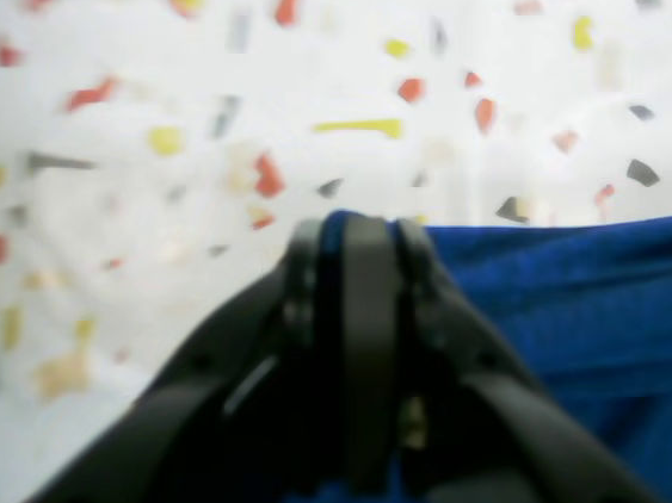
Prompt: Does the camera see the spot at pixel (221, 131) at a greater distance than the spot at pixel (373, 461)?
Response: yes

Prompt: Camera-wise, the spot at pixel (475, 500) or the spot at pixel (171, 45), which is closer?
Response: spot at pixel (475, 500)

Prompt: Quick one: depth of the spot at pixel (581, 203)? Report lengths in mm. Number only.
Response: 200

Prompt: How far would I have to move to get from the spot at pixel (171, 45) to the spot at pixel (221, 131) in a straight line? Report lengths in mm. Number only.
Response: 34

